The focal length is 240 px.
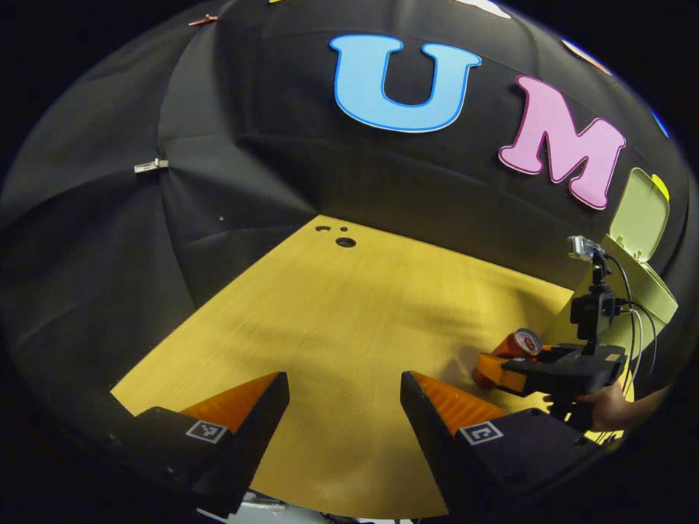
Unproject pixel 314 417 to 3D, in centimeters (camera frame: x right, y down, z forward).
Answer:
(-4.3, 22.7, 24.5)

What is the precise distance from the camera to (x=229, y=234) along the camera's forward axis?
70.1cm

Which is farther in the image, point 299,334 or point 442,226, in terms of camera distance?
point 442,226

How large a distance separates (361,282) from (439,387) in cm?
39.8

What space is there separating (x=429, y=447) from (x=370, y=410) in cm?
22.3

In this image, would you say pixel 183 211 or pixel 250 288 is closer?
pixel 250 288

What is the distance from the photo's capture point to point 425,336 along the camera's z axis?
0.400 m

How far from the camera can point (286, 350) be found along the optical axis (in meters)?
0.337

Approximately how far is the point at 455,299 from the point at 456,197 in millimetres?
283

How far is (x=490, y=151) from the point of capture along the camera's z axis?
16.99 inches

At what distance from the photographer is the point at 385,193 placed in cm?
59.7

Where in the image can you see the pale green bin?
(652,290)

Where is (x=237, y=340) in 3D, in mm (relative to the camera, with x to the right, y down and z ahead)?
(-178, 141, 333)

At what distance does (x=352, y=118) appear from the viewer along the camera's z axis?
0.476 meters

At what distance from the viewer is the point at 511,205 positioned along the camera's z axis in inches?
19.40

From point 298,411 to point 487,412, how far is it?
0.255m

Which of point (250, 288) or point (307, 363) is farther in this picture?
point (250, 288)

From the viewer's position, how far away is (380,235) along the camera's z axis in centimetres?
72.2

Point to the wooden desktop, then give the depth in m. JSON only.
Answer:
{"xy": [340, 316], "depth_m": 0.419}
